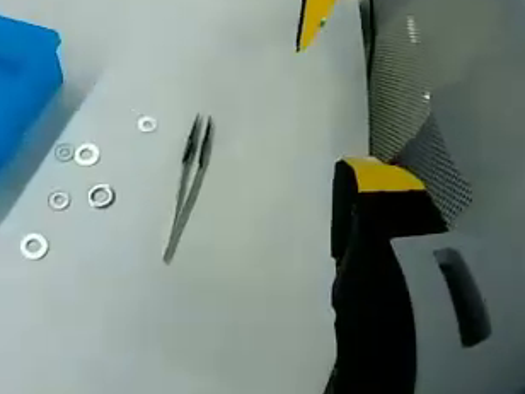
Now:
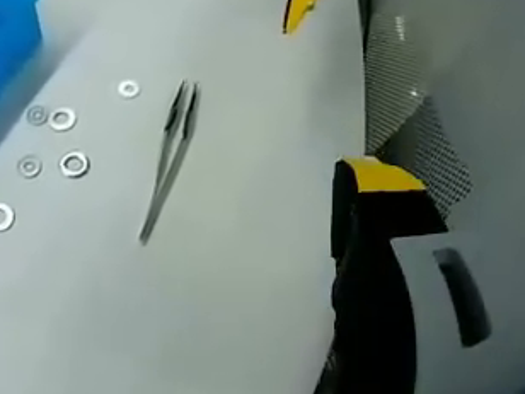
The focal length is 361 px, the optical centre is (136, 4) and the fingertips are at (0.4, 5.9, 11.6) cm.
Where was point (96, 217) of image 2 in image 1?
[122, 242]
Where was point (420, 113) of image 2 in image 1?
[422, 132]
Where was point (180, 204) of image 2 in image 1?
[199, 226]
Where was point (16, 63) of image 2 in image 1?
[40, 105]
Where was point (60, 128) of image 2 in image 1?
[86, 164]
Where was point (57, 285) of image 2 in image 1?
[89, 304]
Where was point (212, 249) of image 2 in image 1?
[229, 266]
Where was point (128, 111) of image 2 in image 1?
[148, 144]
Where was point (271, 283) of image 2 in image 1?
[284, 294]
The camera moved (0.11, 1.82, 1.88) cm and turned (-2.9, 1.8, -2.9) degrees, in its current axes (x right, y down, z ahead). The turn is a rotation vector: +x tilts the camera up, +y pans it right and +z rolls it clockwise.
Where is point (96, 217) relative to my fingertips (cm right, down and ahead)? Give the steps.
In image 1: (122, 242)
Lens distortion: too large to triangulate
Depth by eye ≈ 18.6 cm
Right of the camera ≈ -2.4 cm
Down from the camera ≈ 12.6 cm
Offset = (right, down, depth) - fingertips = (-2.4, 12.6, 18.6) - (0.4, 5.9, 11.6) = (-2.8, 6.7, 7.0) cm
Would closing now pinch that exact spot? no
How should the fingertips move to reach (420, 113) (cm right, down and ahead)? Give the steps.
In image 1: (422, 132)
Lens distortion: too large to triangulate
Depth by eye ≈ 21.6 cm
Right of the camera ≈ 23.0 cm
Down from the camera ≈ 8.8 cm
Offset = (right, down, depth) - fingertips = (23.0, 8.8, 21.6) - (0.4, 5.9, 11.6) = (22.6, 2.9, 10.0) cm
Would closing now pinch that exact spot? no
